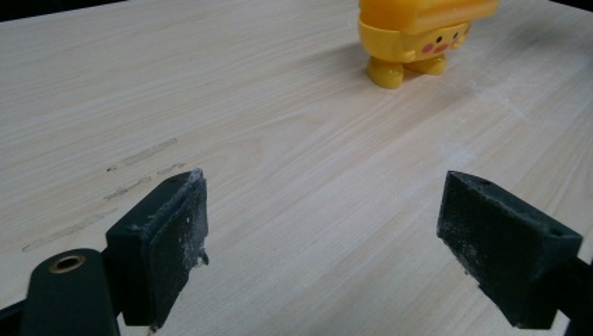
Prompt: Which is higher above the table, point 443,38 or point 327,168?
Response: Point 443,38.

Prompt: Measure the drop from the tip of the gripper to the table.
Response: 7.6 cm.

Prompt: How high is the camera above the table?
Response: 16.5 cm.

